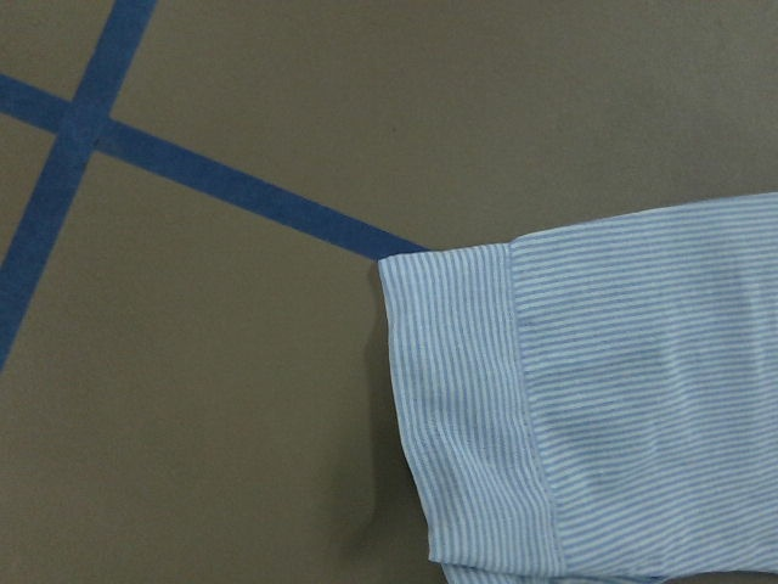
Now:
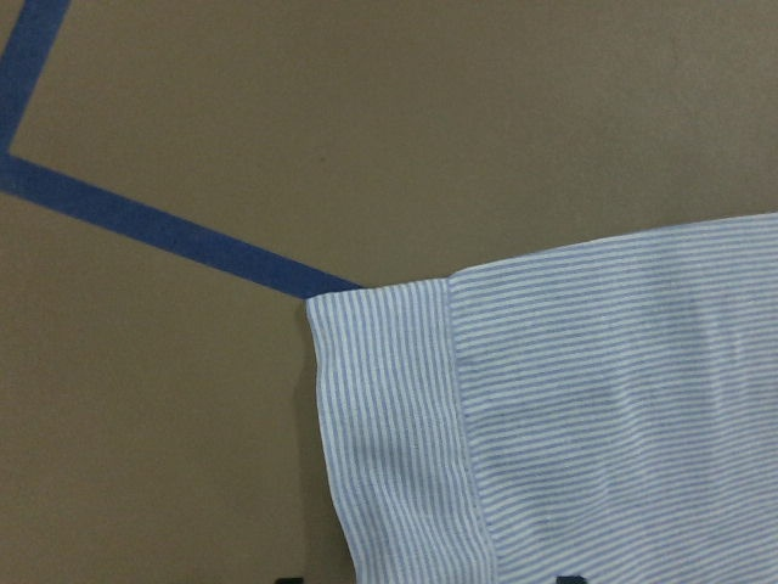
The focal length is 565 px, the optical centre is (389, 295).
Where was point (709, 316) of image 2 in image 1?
[752, 285]
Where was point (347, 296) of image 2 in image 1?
[417, 257]
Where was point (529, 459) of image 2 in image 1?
[583, 416]
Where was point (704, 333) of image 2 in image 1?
[747, 301]
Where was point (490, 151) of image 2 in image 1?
[549, 124]
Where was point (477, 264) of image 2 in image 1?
[536, 231]
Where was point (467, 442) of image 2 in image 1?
[526, 398]
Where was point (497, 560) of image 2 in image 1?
[556, 507]
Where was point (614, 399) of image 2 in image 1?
[663, 361]
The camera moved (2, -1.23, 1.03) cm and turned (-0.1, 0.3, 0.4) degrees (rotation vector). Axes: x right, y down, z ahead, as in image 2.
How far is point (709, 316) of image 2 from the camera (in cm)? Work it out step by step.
Match in image 1: (752, 285)
Lens distortion: small
With the camera's turn undone = (752, 285) rotated by (0.1, -0.3, -0.4) degrees = (748, 282)
Shift in x = 748 - 709 = 39 px
Pixels from centre = 748 - 389 = 359 px
Depth = (focal length * move right - pixels from centre * move ahead) / shift = (565 * 2 - 359 * 1.03) / 39 = (1130 - 369.77) / 39 = 760.23 / 39 = 19.5 cm
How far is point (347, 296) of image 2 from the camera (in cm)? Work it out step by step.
Match in image 1: (417, 257)
Lens distortion: small
With the camera's turn undone = (417, 257) rotated by (0.1, -0.3, -0.4) degrees = (414, 256)
Shift in x = 414 - 347 = 67 px
Pixels from centre = 414 - 389 = 25 px
Depth = (focal length * move right - pixels from centre * move ahead) / shift = (565 * 2 - 25 * 1.03) / 67 = (1130 - 25.75) / 67 = 1104.25 / 67 = 16.5 cm
